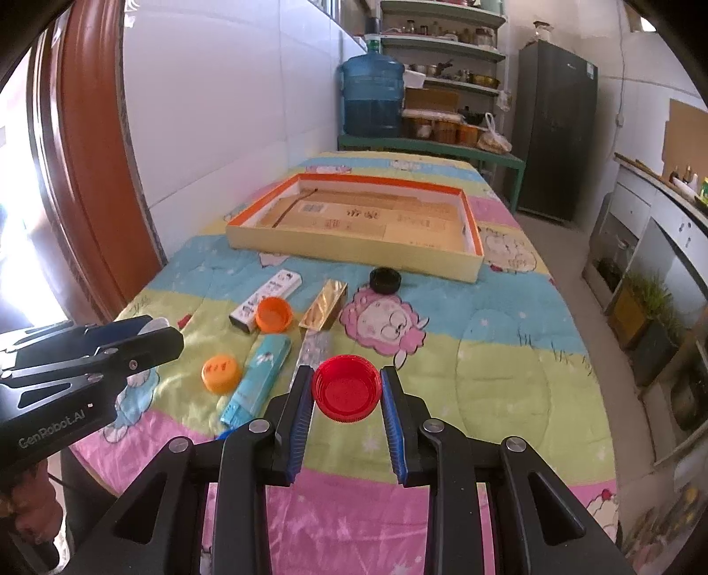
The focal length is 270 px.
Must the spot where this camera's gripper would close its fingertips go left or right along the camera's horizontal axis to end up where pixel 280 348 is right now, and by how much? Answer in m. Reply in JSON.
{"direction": "left", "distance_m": 0.052}

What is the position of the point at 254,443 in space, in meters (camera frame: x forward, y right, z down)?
(0.064, -0.026, 0.038)

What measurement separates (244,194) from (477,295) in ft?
1.484

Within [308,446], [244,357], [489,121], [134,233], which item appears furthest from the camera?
[489,121]

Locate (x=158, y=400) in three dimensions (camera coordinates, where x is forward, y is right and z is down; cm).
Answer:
(16.7, -15.0, 7.7)

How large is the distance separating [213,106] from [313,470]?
507mm

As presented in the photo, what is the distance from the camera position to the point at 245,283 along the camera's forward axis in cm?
27.1

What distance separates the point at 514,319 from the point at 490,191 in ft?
1.404

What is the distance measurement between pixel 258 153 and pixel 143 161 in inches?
11.73

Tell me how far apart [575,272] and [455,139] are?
1058 mm

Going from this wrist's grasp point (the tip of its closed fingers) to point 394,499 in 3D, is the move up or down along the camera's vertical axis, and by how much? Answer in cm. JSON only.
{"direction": "down", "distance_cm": 7.5}

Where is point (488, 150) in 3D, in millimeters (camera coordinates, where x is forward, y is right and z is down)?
(920, 592, -648)

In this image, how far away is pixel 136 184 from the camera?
241 millimetres

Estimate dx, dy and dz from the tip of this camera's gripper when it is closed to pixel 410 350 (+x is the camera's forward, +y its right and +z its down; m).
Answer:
(0.078, 0.047, 0.000)

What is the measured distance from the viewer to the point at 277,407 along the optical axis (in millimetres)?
84

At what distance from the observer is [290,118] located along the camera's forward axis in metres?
0.589

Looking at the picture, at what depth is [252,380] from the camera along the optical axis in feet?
0.576

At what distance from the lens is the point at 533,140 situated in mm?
1377

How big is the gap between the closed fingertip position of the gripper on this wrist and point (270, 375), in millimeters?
77

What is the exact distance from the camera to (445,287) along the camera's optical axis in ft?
0.858

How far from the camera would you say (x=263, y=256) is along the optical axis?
30.4 centimetres

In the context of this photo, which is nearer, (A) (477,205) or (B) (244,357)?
(B) (244,357)

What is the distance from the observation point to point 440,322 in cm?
22.8

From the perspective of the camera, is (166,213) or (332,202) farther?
(332,202)

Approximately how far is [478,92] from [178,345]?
2469mm

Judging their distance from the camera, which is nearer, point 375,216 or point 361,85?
point 375,216

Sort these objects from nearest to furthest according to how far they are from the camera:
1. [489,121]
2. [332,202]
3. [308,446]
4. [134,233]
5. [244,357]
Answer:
[308,446] < [244,357] < [134,233] < [332,202] < [489,121]
